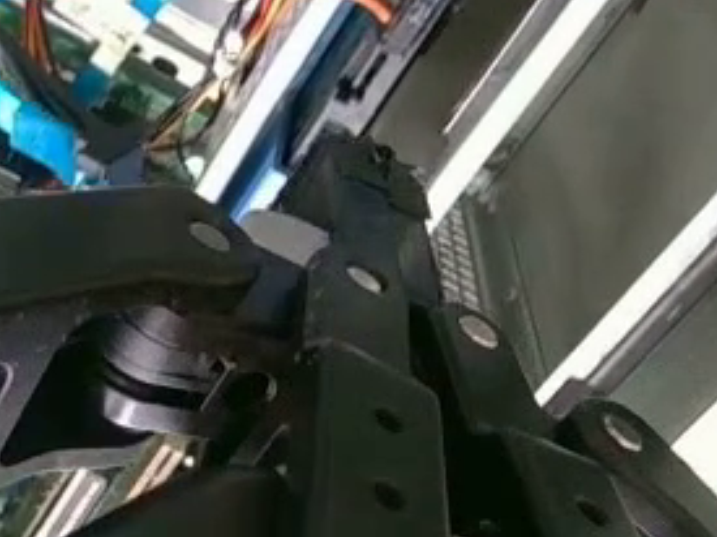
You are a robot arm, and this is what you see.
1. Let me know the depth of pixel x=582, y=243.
Approx. 28.4 cm
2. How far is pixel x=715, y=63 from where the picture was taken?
Approx. 25.8 cm
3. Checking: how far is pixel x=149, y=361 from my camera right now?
Approx. 10.7 cm
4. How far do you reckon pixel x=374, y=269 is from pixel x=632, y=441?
Approx. 3.6 cm
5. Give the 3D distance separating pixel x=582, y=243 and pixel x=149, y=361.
Approx. 19.5 cm
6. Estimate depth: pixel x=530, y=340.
Approx. 28.1 cm
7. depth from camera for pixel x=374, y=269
Approx. 12.7 cm
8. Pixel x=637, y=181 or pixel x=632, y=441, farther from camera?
Pixel x=637, y=181
